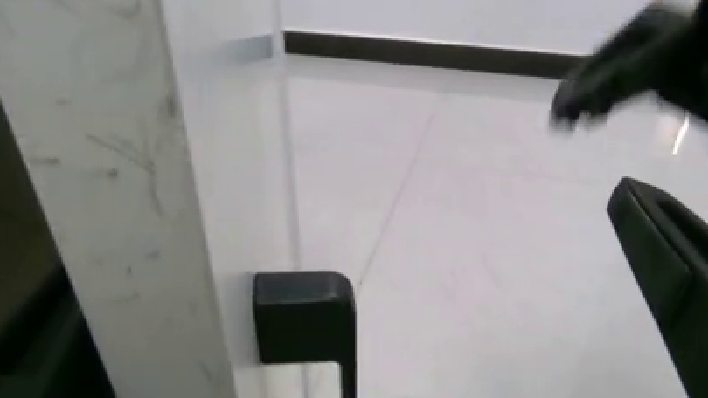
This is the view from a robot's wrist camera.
distance from camera to the point at (658, 227): 0.11 meters
the point at (658, 227) distance from the point at (355, 7): 1.48 meters
distance from the point at (595, 20) to the point at (320, 65): 0.70 meters
the point at (595, 20) distance from lens: 1.47 meters
the point at (436, 105) z distance from camera: 1.35 meters
